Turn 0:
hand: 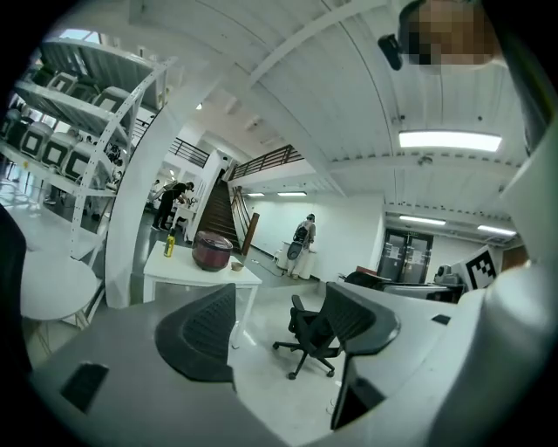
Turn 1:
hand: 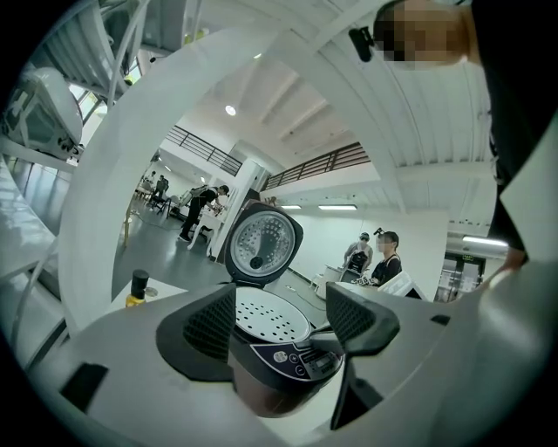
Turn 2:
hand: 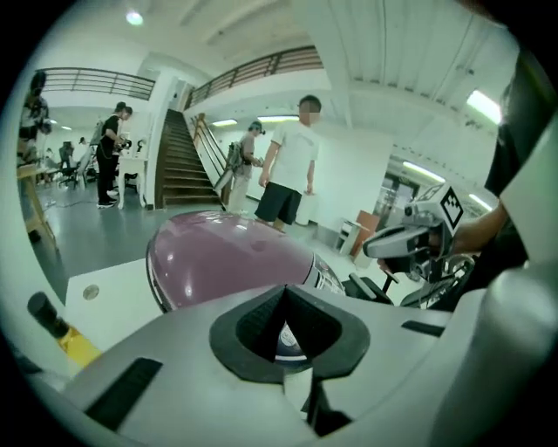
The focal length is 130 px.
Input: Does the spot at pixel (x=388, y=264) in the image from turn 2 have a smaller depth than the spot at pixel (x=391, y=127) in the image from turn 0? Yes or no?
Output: Yes.
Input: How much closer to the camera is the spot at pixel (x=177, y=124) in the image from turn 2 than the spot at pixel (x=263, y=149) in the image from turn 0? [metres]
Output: 4.69
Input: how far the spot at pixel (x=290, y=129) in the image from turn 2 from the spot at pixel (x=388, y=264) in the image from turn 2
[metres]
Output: 1.27
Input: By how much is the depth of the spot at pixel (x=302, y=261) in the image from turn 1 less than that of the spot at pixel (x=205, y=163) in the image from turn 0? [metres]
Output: 1.89
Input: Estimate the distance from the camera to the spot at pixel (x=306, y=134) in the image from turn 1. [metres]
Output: 5.90
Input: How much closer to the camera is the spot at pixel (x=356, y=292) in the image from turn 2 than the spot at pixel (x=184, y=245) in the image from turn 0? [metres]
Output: 1.57
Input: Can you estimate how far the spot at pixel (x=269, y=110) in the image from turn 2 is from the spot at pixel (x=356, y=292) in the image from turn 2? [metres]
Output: 4.08
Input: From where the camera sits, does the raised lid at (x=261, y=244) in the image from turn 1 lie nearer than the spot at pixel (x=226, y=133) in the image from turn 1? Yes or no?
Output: Yes.
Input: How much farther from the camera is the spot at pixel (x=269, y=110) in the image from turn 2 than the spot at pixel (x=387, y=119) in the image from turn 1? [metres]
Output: 1.75
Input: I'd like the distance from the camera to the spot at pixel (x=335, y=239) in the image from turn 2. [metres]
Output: 2.89
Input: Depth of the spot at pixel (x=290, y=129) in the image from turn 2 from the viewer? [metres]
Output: 1.06
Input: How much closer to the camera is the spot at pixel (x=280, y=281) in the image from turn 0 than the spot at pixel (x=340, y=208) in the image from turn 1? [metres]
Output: 0.75
